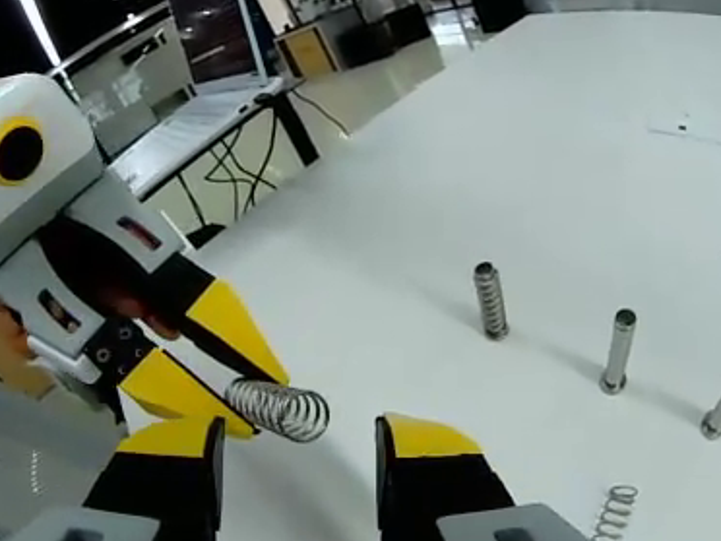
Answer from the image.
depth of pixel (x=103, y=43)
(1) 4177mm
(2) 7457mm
1

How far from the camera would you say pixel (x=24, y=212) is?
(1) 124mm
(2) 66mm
1

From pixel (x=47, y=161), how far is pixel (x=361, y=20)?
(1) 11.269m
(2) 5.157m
2

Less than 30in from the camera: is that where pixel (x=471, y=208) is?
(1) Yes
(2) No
1

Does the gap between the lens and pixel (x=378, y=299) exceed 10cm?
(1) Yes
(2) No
1

